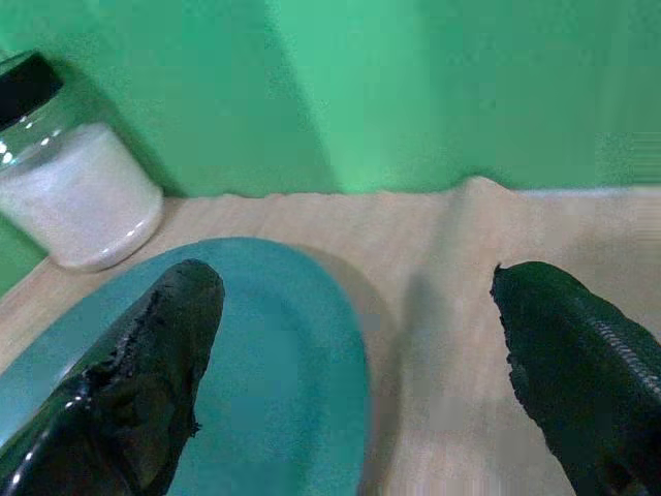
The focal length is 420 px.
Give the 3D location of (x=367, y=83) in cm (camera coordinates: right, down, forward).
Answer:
(2.0, -8.6, 22.4)

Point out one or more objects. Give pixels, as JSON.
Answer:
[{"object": "plate", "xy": [269, 362]}]

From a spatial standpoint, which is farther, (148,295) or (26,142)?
(26,142)

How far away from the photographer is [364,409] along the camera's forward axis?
171mm

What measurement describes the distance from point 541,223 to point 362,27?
0.457 ft

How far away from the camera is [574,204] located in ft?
0.743

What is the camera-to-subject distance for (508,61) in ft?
0.615

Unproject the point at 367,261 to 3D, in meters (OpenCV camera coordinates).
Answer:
(0.022, 0.012, 0.258)

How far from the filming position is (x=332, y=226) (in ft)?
0.955

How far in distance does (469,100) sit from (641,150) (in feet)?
0.271

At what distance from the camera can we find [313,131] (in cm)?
26.4

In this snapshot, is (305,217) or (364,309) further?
(305,217)

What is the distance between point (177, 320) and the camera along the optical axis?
75 mm

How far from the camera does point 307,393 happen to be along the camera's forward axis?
7.42 inches

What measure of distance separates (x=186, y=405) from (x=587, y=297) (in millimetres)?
74

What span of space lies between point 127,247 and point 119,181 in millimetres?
56

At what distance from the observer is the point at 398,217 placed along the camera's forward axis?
0.893 feet

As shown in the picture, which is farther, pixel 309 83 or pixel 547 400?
pixel 309 83
